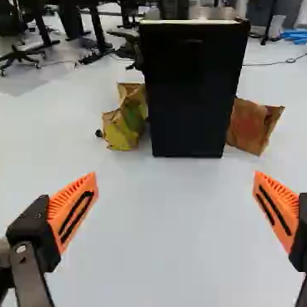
nearer item, the fridge seen at (194, 91) vs the yellow-green bag seen at (125, 117):
fridge
the brown bag seen at (254, 125) distance from lens (feet):
4
